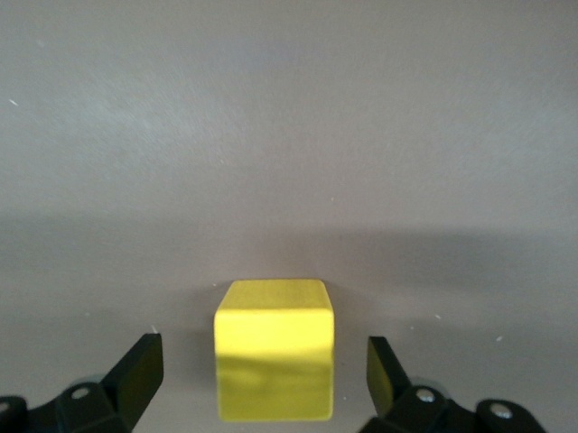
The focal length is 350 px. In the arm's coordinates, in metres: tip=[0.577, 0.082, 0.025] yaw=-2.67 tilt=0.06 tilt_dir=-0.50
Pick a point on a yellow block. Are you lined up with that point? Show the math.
Yellow block: pixel (275, 362)
Spot straight below the gripper: (268, 345)
Gap right in the picture ≈ 0.005 m
Gap up in the picture ≈ 0.002 m
Picture right, in the arm's axes = (cos(yaw), sin(yaw)) = (cos(-2.67), sin(-2.67)) = (-0.891, -0.454)
Picture up, in the arm's axes = (-sin(yaw), cos(yaw)) = (0.454, -0.891)
Move = gap right × picture right + gap up × picture up = 0.005 × (-0.891, -0.454) + 0.002 × (0.454, -0.891) = (-0.004, -0.004) m
New position = tip + move = (0.577, 0.082) + (-0.004, -0.004) = (0.573, 0.078) m
Distance to move = √((-0.004)² + (-0.004)²) = 0.006 m
Lined up (within 0.02 m)? 0.006 < 0.02, so yes
